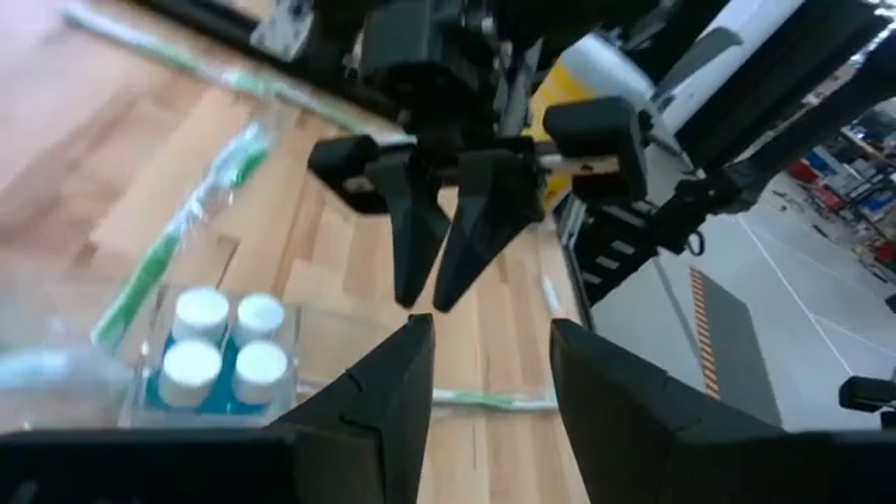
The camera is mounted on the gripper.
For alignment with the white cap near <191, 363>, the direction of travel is left.
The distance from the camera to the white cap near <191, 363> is 19.3 centimetres.
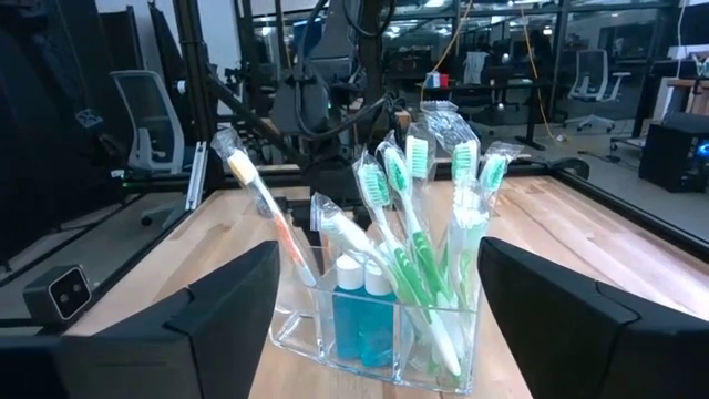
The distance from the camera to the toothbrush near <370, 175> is 24.7 centimetres.
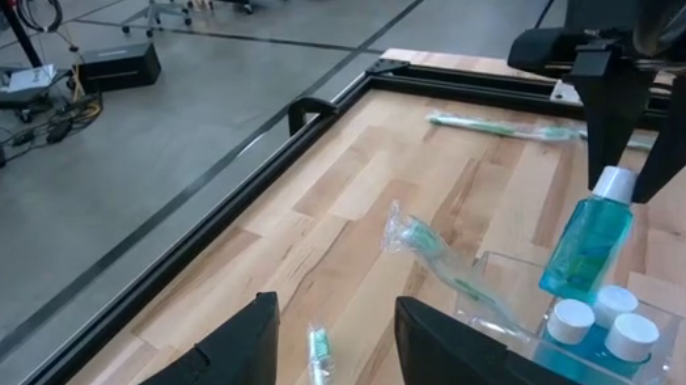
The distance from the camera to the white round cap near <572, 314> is 26.5 centimetres.
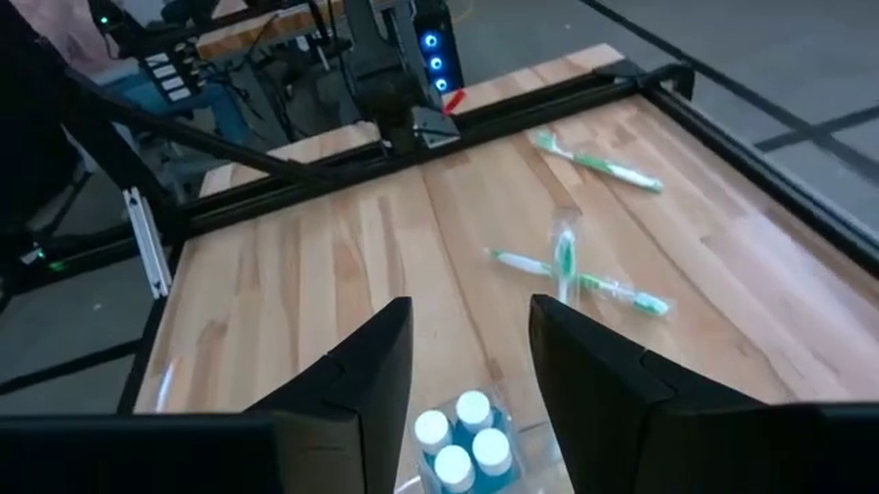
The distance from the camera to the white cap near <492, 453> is 26.7 centimetres.
